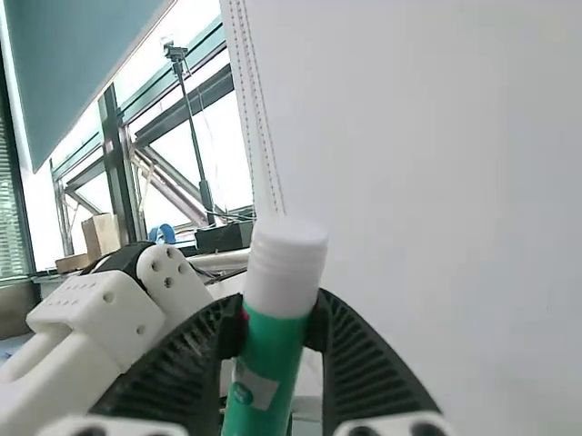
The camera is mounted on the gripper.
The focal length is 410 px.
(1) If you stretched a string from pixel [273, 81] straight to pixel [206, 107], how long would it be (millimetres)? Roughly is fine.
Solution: 500
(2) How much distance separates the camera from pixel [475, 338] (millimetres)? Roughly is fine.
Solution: 485
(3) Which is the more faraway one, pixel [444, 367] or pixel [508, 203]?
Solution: pixel [444, 367]
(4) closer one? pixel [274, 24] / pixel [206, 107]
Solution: pixel [274, 24]
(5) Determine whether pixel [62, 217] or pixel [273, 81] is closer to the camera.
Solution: pixel [273, 81]
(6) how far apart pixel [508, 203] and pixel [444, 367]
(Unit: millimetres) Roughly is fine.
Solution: 222
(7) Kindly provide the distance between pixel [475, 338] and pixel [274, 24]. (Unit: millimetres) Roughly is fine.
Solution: 541
